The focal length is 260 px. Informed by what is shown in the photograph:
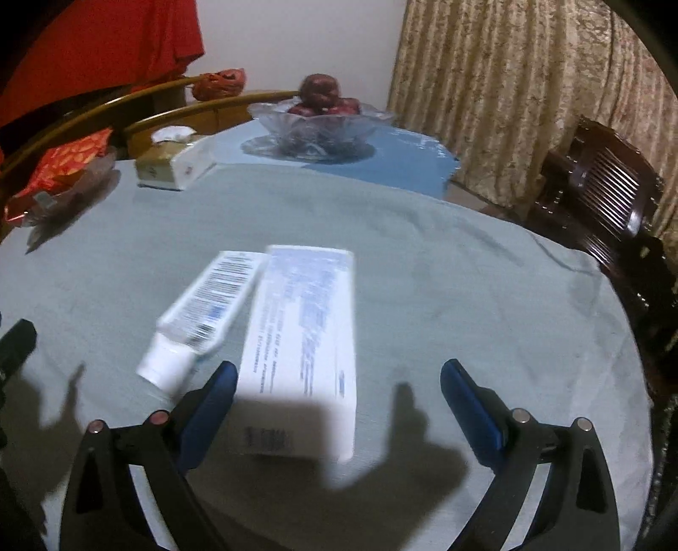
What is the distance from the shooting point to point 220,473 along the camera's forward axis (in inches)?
3.87

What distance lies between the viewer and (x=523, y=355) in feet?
0.529

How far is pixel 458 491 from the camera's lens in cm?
9.8

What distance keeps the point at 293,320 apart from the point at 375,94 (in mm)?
2350

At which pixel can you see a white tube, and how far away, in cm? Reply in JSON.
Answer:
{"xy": [204, 314], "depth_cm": 15.9}

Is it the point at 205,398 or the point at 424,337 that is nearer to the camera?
the point at 205,398

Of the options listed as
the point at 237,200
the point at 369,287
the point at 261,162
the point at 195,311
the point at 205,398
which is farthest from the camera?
the point at 261,162

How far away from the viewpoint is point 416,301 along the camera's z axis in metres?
0.191

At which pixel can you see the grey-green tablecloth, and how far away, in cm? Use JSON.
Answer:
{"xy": [466, 297], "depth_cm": 19.7}

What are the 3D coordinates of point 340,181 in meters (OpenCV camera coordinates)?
(0.000, -0.129, 0.296)

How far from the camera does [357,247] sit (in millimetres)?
229

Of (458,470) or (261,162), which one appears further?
(261,162)

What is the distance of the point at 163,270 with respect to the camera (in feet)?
0.636

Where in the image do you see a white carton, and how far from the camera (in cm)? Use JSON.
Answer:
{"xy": [301, 343], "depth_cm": 15.8}

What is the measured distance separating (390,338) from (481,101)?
6.858 ft

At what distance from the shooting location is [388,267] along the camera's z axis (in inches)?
8.43

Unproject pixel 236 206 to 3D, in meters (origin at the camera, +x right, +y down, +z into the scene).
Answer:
(-0.118, -0.094, 0.270)

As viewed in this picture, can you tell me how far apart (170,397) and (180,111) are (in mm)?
1095

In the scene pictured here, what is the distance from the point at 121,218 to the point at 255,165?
0.213 meters

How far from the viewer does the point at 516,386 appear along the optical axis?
0.143 meters

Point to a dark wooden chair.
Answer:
[602, 187]
